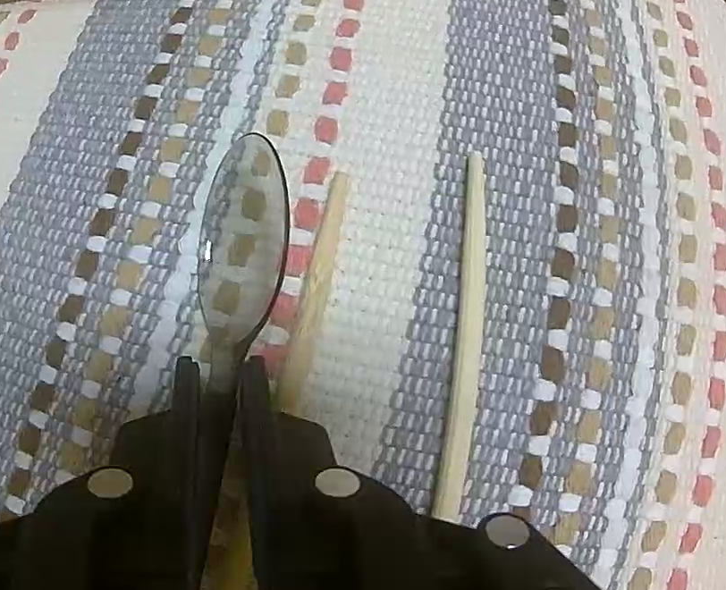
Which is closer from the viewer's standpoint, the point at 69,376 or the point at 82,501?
the point at 82,501

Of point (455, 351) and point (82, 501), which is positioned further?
point (455, 351)

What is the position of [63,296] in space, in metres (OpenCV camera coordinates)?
(-0.081, 0.001, 0.135)

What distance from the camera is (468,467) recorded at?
0.13m

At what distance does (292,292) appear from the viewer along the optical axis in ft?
0.45

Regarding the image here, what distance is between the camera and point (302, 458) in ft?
0.30

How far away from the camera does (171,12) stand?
16.1 cm

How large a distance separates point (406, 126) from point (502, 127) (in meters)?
0.03

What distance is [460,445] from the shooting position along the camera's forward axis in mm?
126

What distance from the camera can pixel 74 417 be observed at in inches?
4.98

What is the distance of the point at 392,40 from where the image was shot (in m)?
0.16

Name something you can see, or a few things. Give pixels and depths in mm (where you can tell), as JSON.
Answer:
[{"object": "striped woven cloth", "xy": [537, 201], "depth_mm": 144}, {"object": "clear-bowled spoon", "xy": [244, 228]}]

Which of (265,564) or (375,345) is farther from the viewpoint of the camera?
(375,345)

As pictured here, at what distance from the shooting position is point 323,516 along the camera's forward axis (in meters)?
0.08

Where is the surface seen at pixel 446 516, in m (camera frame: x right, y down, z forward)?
(0.022, 0.052, 0.122)

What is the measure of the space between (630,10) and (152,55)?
16.9 cm

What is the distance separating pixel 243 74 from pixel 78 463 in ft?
0.40

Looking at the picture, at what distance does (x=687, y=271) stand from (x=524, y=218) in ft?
0.17
